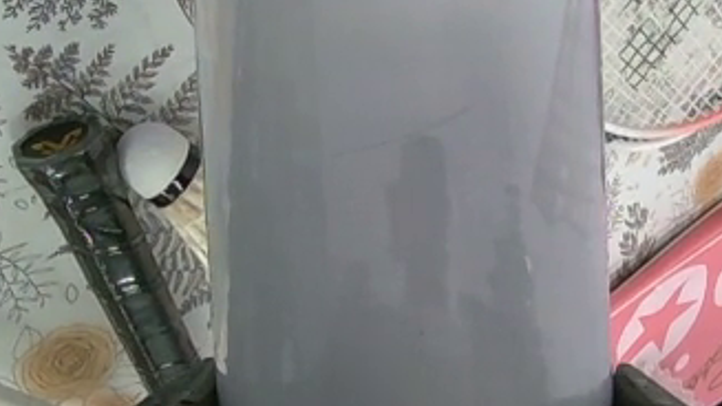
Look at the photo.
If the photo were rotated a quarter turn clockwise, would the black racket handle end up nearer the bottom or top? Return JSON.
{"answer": "top"}

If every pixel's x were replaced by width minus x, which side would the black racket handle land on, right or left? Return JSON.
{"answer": "right"}

